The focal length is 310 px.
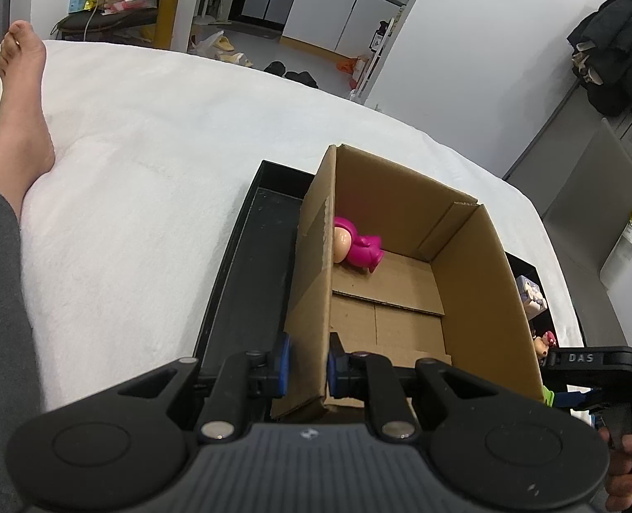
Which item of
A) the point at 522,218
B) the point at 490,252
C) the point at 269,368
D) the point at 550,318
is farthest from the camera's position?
the point at 522,218

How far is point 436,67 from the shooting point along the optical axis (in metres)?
1.20

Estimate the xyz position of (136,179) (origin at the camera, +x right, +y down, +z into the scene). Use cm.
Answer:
(-19.0, -8.4, 28.3)

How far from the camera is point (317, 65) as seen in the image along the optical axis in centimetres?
205.4

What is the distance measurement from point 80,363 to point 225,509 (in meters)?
0.20

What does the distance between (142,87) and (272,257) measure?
0.41 m

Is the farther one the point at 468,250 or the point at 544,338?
the point at 544,338

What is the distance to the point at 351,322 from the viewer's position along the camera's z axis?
240 mm

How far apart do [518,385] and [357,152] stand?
0.21 m

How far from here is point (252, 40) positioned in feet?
6.78

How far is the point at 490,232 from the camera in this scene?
23.9 cm

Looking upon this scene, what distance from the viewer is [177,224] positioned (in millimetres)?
264

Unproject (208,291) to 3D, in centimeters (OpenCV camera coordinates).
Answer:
(-8.5, 2.7, 23.5)

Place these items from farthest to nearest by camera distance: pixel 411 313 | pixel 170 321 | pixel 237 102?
1. pixel 237 102
2. pixel 411 313
3. pixel 170 321

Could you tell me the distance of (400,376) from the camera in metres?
0.09

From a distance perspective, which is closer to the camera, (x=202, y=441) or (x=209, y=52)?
(x=202, y=441)

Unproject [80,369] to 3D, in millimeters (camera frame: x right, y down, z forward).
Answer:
(-167, 79, 161)

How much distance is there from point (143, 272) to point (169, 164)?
14.8cm

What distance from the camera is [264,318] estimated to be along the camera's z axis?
9.22 inches

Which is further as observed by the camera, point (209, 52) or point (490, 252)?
point (209, 52)

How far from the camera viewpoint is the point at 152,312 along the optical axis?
207 millimetres

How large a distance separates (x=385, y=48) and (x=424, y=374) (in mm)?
1628

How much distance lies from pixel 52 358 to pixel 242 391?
0.20m
